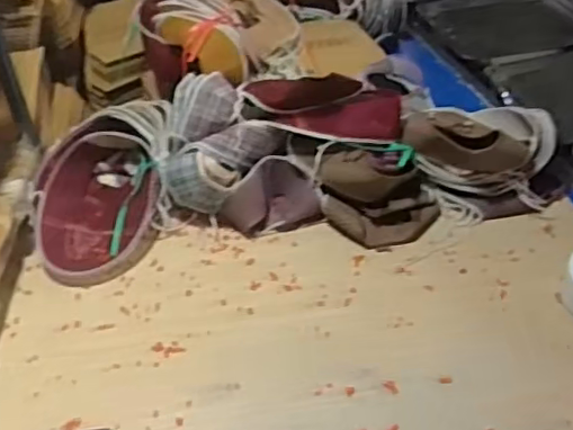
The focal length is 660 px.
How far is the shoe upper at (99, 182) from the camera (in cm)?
99.4
